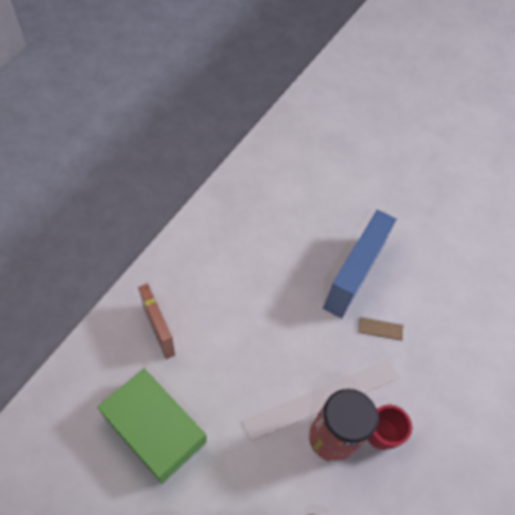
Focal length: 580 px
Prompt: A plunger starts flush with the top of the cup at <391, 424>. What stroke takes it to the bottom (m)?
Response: 0.044

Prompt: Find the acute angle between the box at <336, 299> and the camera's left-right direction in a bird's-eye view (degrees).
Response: 60

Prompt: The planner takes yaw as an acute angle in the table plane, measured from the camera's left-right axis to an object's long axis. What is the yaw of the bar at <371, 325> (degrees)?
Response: 10

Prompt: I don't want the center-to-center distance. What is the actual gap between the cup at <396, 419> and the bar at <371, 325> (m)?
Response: 0.118

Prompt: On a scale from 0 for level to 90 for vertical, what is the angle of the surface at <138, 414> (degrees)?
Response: 0

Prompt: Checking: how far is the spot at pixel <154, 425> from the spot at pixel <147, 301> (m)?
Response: 0.167

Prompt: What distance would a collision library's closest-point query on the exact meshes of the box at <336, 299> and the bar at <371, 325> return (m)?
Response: 0.021

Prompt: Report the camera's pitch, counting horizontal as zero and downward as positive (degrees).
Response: 59

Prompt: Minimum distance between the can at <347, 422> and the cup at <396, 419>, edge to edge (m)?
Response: 0.009

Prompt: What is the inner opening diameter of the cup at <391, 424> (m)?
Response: 0.046

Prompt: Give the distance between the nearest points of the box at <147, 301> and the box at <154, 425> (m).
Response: 0.037

